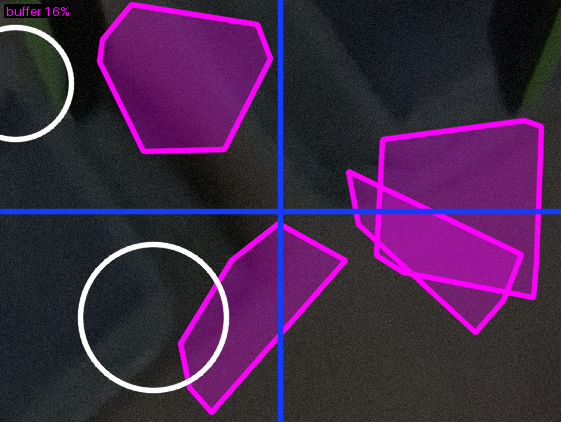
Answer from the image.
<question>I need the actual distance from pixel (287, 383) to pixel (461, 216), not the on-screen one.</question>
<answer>Estimated: 5.3 inches.</answer>
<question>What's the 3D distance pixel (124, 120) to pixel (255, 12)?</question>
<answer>Roughly 3.3 inches.</answer>
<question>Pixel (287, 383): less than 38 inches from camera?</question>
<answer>Yes.</answer>
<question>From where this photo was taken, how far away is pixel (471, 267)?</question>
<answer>13.5 inches from the camera.</answer>
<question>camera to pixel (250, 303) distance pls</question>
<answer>Pixel (250, 303) sits about 15.3 inches away.</answer>
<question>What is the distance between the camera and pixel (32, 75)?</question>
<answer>Close to 12.4 inches.</answer>
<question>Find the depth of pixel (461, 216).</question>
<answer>13.4 inches from the camera.</answer>
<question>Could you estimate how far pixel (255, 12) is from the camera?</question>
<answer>About 13.8 inches.</answer>
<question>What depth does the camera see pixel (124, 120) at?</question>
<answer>Approximately 13.7 inches.</answer>
